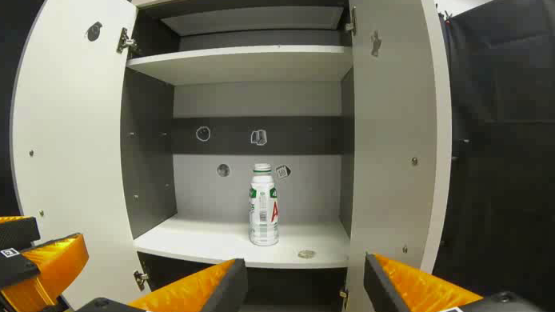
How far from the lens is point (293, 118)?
723 millimetres

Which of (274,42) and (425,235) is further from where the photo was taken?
(274,42)

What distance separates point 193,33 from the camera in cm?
66.1

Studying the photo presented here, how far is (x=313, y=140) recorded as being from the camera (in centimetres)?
72.5

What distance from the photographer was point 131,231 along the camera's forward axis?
1.592 feet

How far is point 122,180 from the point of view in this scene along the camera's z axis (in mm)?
472

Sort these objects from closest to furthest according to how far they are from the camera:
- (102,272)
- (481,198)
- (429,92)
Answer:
(429,92), (102,272), (481,198)

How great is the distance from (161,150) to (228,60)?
0.354 metres

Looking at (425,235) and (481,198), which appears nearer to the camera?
(425,235)

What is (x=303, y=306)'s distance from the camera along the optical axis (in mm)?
555

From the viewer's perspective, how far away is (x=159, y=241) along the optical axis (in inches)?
20.46

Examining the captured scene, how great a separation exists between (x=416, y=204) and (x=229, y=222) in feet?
1.958

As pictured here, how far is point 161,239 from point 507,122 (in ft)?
4.049

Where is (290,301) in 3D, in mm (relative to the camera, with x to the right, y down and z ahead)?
(25, 434, 573)

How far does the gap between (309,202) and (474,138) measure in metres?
0.767

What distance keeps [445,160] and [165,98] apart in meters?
0.702

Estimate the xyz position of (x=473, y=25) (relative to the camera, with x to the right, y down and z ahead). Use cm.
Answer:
(90.0, -68.7, 77.4)

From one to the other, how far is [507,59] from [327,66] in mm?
846

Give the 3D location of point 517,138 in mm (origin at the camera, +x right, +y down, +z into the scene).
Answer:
(911, -61, 656)

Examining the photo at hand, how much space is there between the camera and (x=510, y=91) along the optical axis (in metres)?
0.661

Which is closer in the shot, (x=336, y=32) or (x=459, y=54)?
(x=336, y=32)

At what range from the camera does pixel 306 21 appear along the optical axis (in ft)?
1.939

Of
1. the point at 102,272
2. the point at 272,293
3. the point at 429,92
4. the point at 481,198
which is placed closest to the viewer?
the point at 429,92
